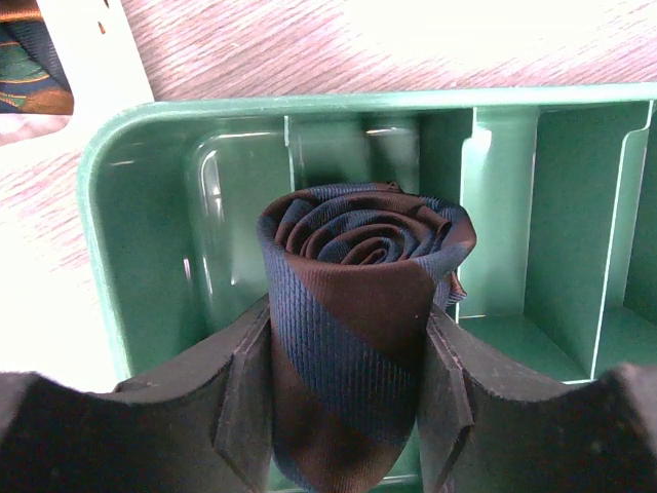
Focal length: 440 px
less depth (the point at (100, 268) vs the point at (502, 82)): the point at (100, 268)
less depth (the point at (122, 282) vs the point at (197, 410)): the point at (197, 410)
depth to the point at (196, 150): 0.214 metres
